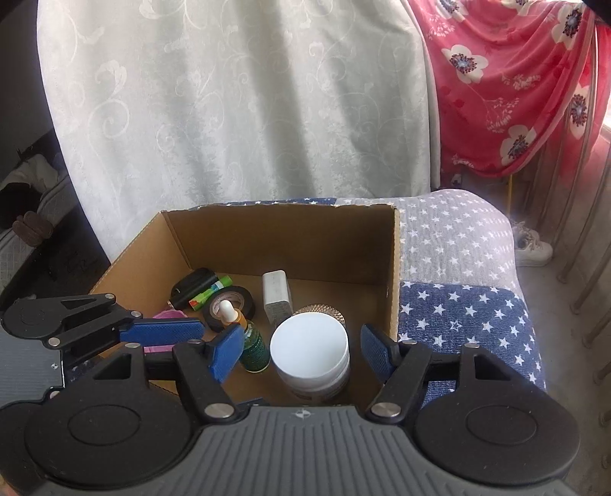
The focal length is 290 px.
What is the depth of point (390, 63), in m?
0.761
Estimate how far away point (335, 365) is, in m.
0.154
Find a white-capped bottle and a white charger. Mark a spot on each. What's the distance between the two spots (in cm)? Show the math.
White-capped bottle: pixel (310, 353), depth ≈ 16.1 cm
White charger: pixel (277, 292), depth ≈ 30.9 cm
Offset in the image plane ≈ 3.8 cm
Depth offset = 30.9 - 16.1 = 14.8 cm
Total distance = √(offset in the image plane² + depth offset²) = √(3.8² + 14.8²) = 15.3 cm
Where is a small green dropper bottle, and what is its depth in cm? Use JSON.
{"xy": [252, 343], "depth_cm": 25.6}
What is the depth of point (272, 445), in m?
0.046
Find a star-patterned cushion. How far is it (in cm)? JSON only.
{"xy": [458, 267], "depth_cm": 34.0}
